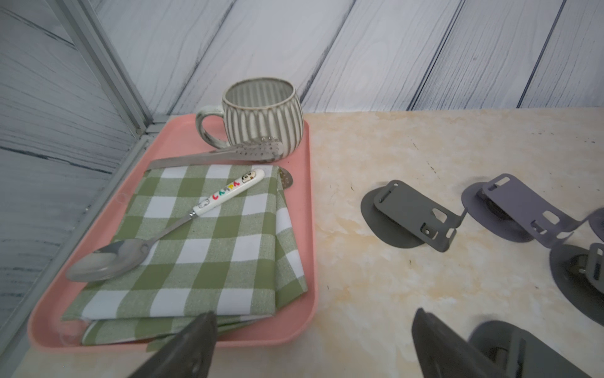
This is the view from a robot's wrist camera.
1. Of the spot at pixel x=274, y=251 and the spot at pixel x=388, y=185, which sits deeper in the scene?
The spot at pixel x=388, y=185.
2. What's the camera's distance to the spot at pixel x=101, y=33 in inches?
11.8 in.
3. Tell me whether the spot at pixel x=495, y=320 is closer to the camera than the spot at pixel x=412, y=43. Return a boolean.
True
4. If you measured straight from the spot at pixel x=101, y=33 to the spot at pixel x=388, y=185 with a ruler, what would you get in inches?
17.3 in.
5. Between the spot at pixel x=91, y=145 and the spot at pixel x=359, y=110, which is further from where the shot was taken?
The spot at pixel x=359, y=110.
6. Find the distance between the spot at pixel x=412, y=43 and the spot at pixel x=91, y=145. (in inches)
20.3 in.
